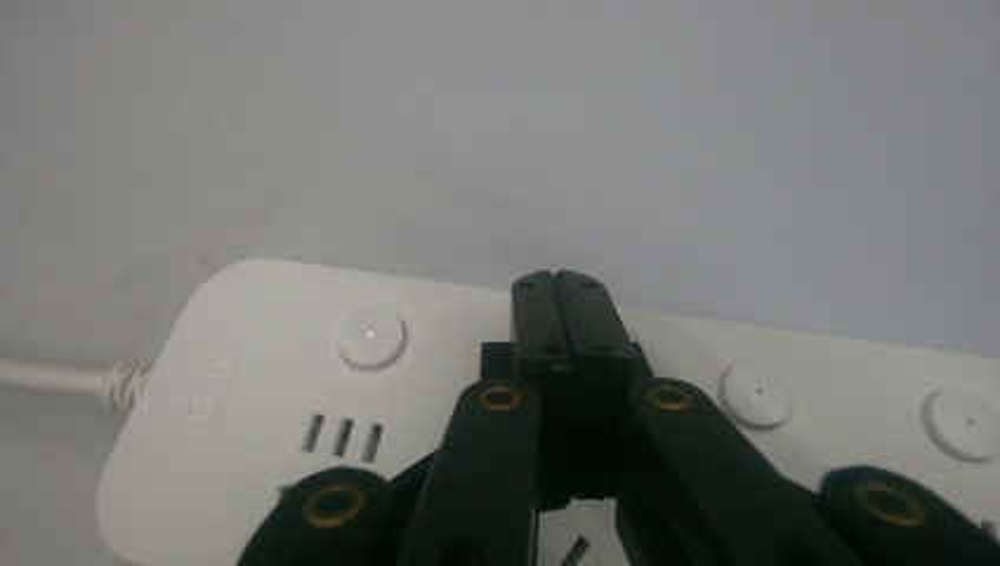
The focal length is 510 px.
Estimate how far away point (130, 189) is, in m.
0.170
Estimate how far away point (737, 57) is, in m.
0.198
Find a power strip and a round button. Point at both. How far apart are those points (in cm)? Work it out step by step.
Power strip: at (317, 364), depth ≈ 11.2 cm
Round button: at (373, 331), depth ≈ 11.4 cm
Gap in the image plane ≈ 1.4 cm
Depth gap = 11.4 − 11.2 = 0.2 cm
Straight-line distance = √(gap in the image plane² + depth gap²) = √(1.4² + 0.2²) = 1.4 cm
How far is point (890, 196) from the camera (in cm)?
17.0
